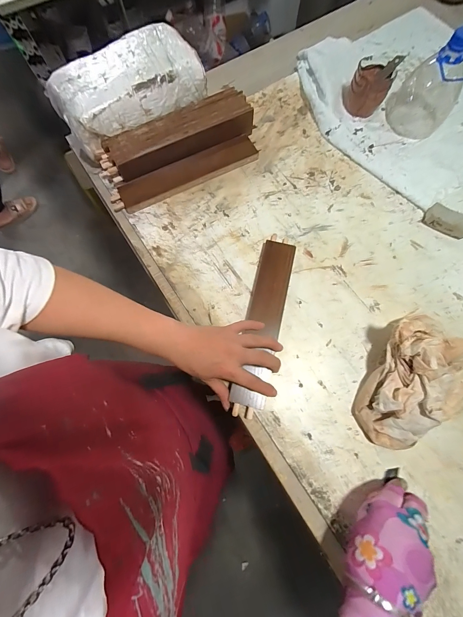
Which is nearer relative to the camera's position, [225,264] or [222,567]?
[225,264]

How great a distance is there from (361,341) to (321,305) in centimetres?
7.9

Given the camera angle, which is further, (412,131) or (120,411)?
(412,131)

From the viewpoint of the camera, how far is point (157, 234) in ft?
1.486

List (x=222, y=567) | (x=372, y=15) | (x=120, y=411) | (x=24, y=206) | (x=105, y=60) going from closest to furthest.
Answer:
(x=120, y=411), (x=105, y=60), (x=372, y=15), (x=222, y=567), (x=24, y=206)

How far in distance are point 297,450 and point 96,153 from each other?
22.67 inches

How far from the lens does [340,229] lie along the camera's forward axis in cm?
45.7

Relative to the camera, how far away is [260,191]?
0.476 m

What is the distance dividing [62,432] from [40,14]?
171.0cm

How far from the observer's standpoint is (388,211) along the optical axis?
1.538 feet

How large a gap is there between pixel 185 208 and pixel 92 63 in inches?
10.40

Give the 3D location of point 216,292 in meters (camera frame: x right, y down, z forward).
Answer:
(-0.023, -0.026, 0.424)

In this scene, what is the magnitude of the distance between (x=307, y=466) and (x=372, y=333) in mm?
215

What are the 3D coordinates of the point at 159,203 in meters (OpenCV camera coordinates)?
(-0.128, -0.185, 0.469)

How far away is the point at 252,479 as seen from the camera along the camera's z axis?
121.5 cm

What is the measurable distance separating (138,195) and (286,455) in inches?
18.45

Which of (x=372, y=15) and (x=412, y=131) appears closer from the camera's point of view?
(x=412, y=131)

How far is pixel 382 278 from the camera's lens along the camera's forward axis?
0.431 metres

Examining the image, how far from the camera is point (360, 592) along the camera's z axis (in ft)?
0.843

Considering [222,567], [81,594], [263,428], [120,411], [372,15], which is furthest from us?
[222,567]

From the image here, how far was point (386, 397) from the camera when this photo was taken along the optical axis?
335mm

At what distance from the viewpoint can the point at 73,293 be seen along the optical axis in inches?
11.48

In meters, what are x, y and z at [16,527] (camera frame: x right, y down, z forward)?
(-0.109, 0.111, 0.134)
